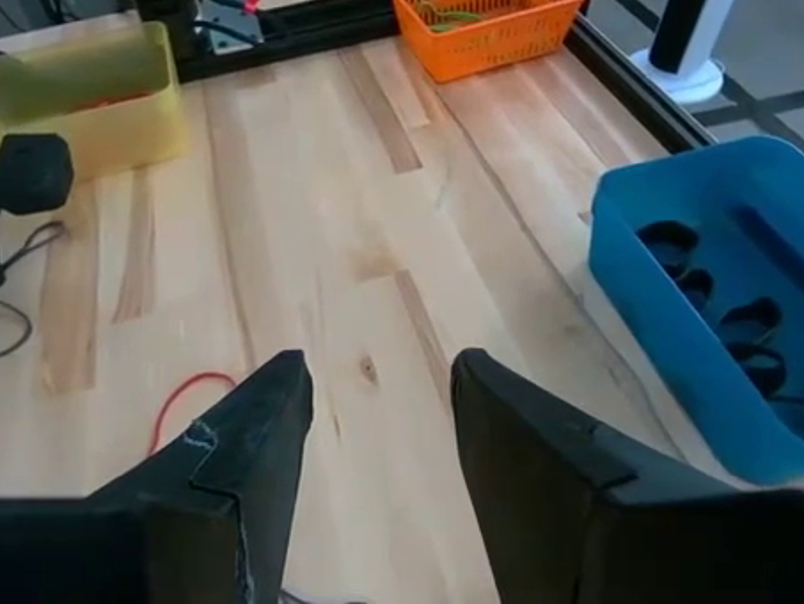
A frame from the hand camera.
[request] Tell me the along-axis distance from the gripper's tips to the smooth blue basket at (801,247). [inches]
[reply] 9.5 in
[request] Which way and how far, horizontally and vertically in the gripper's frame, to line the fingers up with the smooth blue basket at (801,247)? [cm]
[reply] right by 27.7 cm; down by 5.0 cm
